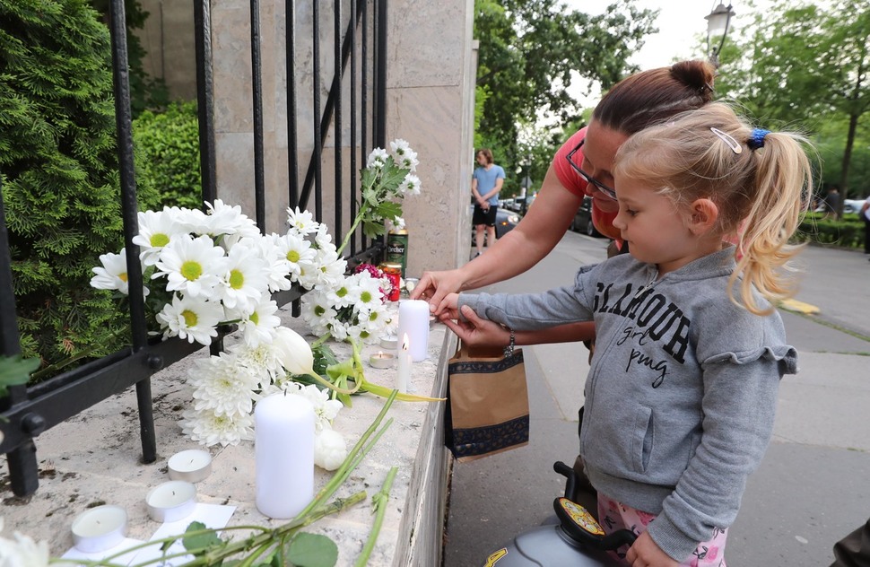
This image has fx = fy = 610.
[request] Can you estimate how far the white pillar candle at pixel column 283, row 455 is from the paper gift bag at pixel column 485, row 402?
1. 241 mm 2. 505 mm
[reply] 2
[request] Let me check the distance from the woman's eyeglasses at pixel column 587, row 176 to the gray hoodie at pixel column 666, row 388.
1. 770 mm 2. 382 mm
[reply] 2
[request] Check if the woman at pixel column 572, row 187 is closer to camera than the gray hoodie at pixel column 666, row 388.
1. No 2. Yes
[reply] 1
[request] Do you think the woman's eyeglasses at pixel column 587, row 176 or the white pillar candle at pixel column 283, row 455 is closer to the camera?
1. the white pillar candle 2. the woman's eyeglasses
[reply] 1
[request] So which is further, point column 82, row 212 or the paper gift bag at pixel column 485, row 402?
1. point column 82, row 212 2. the paper gift bag at pixel column 485, row 402
[reply] 1
[request] Which object lies further away from the lens, point column 65, row 155 or point column 730, row 480?
1. point column 65, row 155 2. point column 730, row 480
[reply] 1
